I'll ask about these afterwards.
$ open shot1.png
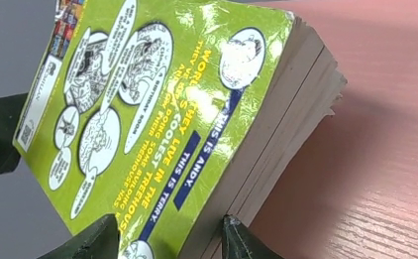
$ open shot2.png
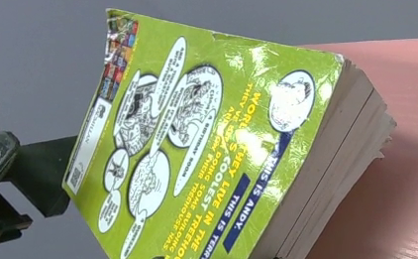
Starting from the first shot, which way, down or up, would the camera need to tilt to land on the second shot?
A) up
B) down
A
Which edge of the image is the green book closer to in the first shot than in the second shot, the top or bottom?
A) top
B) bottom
A
